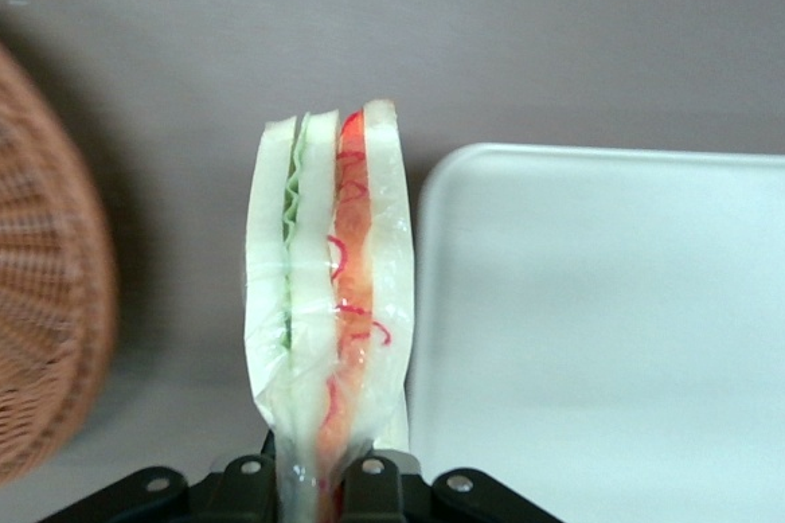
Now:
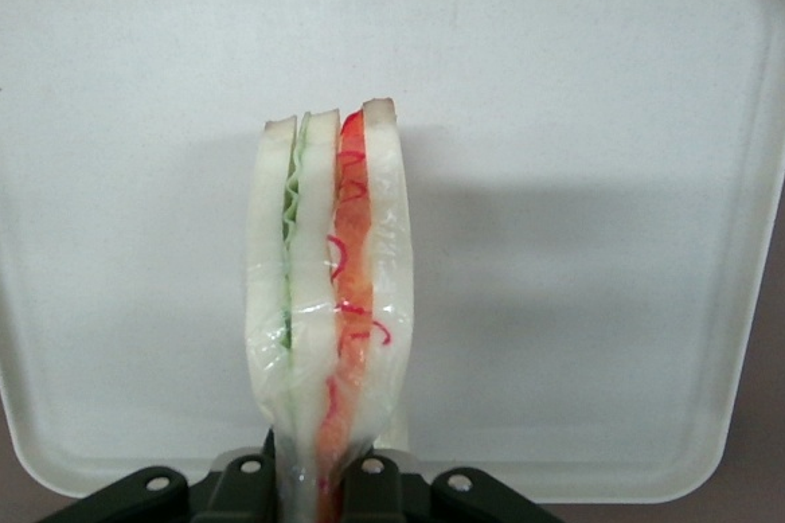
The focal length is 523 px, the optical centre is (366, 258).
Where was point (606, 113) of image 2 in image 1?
out of view
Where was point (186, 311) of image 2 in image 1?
[572, 406]
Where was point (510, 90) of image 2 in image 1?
out of view
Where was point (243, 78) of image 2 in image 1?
[675, 232]
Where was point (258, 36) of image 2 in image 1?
[696, 202]
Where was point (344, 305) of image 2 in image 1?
moved
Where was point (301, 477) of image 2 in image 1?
moved
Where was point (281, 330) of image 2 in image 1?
moved
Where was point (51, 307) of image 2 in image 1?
[457, 397]
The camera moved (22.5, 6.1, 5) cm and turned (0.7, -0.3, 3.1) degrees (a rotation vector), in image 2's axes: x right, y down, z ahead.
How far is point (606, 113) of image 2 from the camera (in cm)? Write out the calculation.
Match in image 1: out of view, so can't triangulate
Estimated depth ≈ 23.3 cm
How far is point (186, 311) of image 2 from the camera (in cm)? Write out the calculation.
Match in image 1: (572, 406)
Lens distortion: small
With the camera's turn undone = (572, 406) rotated by (-0.7, 0.3, -3.1) degrees = (584, 402)
Disparity in x = 584 - 186 = 398 px
Pixels from centre = 584 - 366 = 218 px
Depth = (focal length * move right - pixels from centre * move ahead) / disparity = (523 * 22.5 - 218 * 5) / 398 = (11767.5 - 1090) / 398 = 10677.5 / 398 = 26.8 cm
